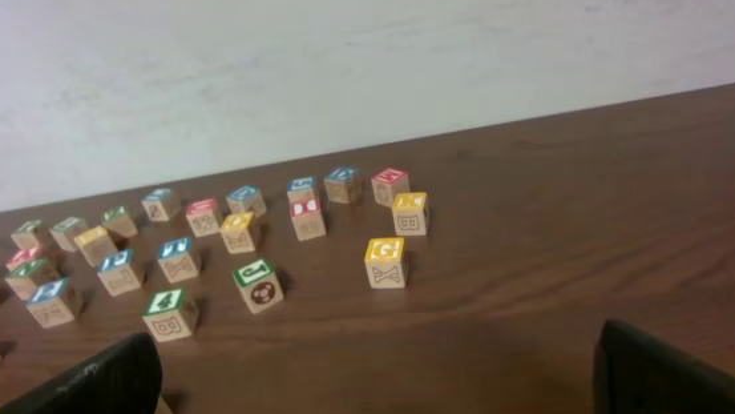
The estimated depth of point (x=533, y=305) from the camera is 12.4 inches.
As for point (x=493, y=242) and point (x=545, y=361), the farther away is point (x=493, y=242).
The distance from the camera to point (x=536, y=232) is 15.3 inches.
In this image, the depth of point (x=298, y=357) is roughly 12.4 inches.
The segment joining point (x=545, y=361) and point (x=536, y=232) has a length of 5.6 inches.
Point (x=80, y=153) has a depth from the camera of 24.6 inches.
